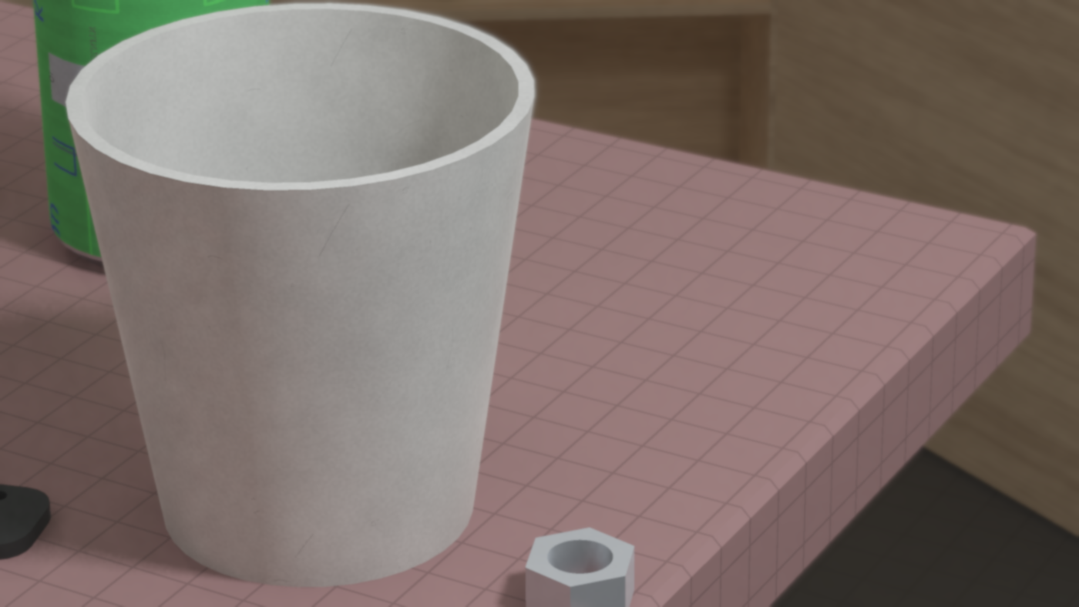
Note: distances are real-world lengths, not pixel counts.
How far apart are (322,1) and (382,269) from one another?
6.243 feet

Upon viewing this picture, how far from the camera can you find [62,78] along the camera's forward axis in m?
0.797

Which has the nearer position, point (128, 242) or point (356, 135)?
point (128, 242)

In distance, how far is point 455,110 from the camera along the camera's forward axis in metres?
0.710

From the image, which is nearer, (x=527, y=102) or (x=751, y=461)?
(x=527, y=102)

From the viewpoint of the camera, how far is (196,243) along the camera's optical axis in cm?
65.0

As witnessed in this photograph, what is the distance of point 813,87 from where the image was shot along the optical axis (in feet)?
8.274

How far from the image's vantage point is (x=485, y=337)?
685 mm

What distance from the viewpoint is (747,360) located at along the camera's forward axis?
77.5 centimetres

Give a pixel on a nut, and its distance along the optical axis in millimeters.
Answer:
(579, 571), 691 millimeters

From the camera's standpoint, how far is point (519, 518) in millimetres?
715

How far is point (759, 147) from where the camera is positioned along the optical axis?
8.679ft

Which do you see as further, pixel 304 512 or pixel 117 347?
pixel 117 347

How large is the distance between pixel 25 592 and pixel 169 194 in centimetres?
9.4

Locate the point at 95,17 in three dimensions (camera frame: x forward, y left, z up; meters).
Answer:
(0.784, 0.097, 0.063)

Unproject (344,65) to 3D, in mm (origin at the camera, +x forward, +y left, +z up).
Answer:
(719, 39, 48)

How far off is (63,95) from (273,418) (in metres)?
0.157

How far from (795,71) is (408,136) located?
183.1 centimetres
